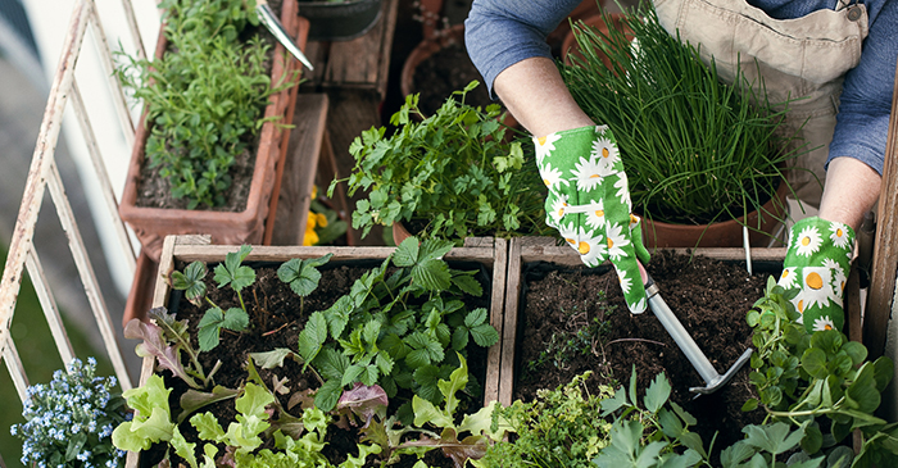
longest side of the floral gardening glove at pixel (593, 203): 23 cm
Euclidean distance the floral gardening glove at pixel (593, 203) to the terracotta pot at pixel (719, 230): 20 cm
the floral gardening glove at pixel (593, 203) width across: 10 cm
